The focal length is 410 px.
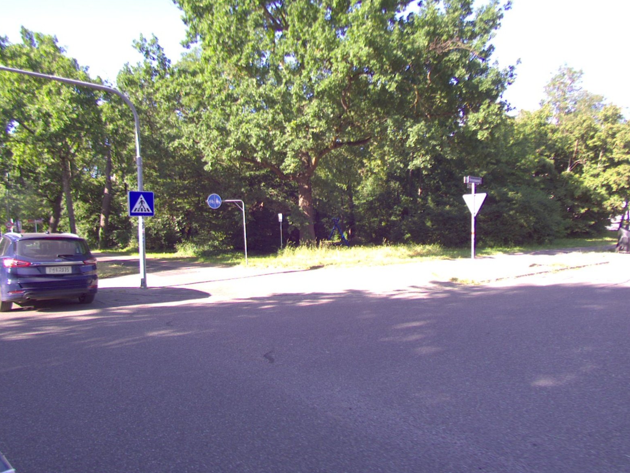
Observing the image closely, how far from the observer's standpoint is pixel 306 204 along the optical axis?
87.0 ft

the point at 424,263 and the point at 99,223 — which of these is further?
the point at 99,223

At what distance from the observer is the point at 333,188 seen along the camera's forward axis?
26.8 meters

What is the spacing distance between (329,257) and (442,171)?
57.8ft

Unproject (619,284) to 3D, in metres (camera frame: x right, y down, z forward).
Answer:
(8.65, 1.33, 11.99)

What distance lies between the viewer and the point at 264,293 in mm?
11178

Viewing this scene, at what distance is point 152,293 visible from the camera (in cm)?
1171

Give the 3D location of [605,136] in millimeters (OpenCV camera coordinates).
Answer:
(24931, -8319, 36153)

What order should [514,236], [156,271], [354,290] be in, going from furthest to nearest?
[514,236] → [156,271] → [354,290]

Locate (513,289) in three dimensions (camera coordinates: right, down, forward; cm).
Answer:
(534, 140, 1123)

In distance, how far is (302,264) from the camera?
16.8m

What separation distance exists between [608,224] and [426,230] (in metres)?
26.2

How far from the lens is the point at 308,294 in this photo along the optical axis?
10.8 meters

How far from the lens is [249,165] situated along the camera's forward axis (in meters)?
24.1

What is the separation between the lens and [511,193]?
28676 mm

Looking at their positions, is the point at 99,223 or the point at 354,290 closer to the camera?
the point at 354,290

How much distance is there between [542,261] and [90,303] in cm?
1777

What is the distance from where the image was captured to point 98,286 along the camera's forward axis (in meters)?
8.04

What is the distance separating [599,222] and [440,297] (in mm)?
39010

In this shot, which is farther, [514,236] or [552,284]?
[514,236]

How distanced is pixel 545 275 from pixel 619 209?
106ft

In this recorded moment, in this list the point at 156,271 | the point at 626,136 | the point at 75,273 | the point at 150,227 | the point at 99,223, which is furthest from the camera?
the point at 99,223

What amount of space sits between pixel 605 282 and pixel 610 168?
107 feet
